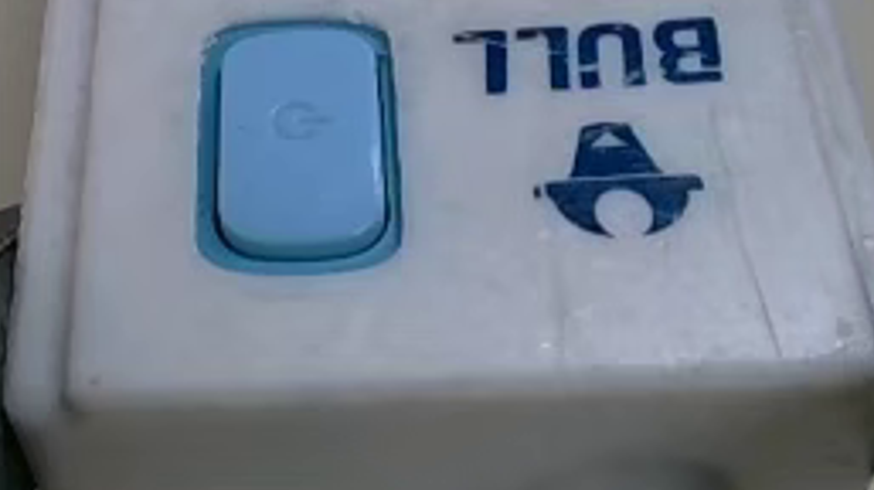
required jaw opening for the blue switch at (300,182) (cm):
1.2
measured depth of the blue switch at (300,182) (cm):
8.5
